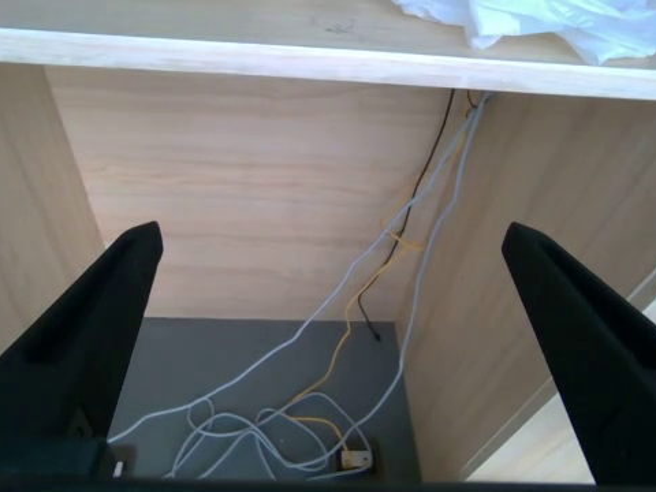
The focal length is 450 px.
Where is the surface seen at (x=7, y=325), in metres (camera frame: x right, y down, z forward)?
(-0.500, 0.125, 0.690)

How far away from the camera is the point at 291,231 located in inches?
42.25

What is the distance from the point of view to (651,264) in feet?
1.554

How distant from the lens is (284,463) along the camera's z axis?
1.065 metres

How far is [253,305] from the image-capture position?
1258 millimetres

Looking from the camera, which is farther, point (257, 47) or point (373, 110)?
point (373, 110)

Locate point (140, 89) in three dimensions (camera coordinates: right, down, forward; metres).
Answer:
(-0.336, -0.281, 0.812)

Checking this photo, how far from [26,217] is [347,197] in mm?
611

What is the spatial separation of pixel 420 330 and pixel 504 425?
1.322 ft

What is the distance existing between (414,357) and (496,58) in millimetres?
992

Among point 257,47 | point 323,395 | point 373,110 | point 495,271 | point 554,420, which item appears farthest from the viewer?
point 323,395

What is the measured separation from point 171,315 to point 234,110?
0.667 m

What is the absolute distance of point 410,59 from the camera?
23.9 centimetres

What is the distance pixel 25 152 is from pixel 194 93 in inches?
11.70

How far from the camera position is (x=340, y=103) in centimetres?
85.6

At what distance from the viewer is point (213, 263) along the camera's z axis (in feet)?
3.714

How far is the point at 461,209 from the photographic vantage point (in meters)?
0.919

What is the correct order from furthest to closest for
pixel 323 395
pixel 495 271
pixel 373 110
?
pixel 323 395 > pixel 373 110 > pixel 495 271

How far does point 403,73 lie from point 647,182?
0.382 metres

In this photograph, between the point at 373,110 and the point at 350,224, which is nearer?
the point at 373,110

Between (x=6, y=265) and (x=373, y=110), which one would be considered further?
(x=373, y=110)

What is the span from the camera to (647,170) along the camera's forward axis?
49.3 cm

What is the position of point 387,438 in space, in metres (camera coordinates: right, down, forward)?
(0.147, 0.472, 1.127)
